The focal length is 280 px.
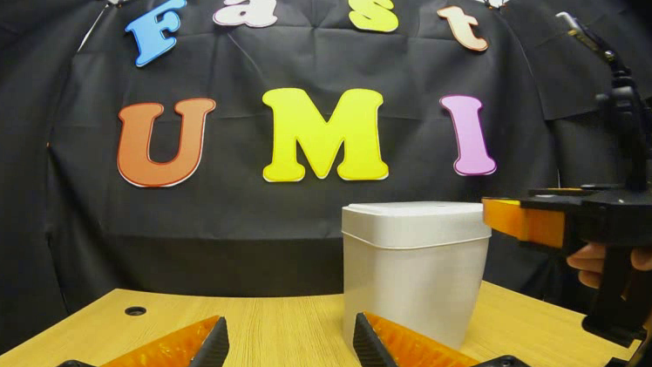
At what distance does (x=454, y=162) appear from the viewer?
0.706m

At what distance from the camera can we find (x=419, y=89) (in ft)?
2.465

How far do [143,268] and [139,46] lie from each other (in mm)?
767

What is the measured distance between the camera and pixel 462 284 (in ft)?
0.961

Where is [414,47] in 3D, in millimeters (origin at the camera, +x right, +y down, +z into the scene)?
(298, -502, 778)

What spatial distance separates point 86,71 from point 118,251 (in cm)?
65.6

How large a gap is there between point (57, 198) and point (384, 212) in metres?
0.823

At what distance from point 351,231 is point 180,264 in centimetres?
45.5

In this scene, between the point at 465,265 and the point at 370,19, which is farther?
the point at 370,19

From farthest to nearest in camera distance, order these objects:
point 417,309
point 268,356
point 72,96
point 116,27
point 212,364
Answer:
point 116,27, point 72,96, point 268,356, point 417,309, point 212,364

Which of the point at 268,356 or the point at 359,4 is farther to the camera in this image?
the point at 359,4

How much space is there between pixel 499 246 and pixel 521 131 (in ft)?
1.387

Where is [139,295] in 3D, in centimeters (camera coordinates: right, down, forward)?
(-43.3, 29.7, 49.8)

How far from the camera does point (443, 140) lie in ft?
2.351

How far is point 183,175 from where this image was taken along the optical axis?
2.009ft

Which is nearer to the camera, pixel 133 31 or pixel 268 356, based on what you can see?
pixel 268 356

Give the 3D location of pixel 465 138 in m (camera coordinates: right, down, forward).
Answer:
(0.399, -0.150, 0.714)

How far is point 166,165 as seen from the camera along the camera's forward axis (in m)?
0.608

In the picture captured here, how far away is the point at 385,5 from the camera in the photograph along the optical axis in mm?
777

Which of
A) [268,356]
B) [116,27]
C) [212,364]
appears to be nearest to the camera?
[212,364]

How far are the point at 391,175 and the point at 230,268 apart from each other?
473 mm

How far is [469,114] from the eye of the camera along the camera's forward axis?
2.385 ft

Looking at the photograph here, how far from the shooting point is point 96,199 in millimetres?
545
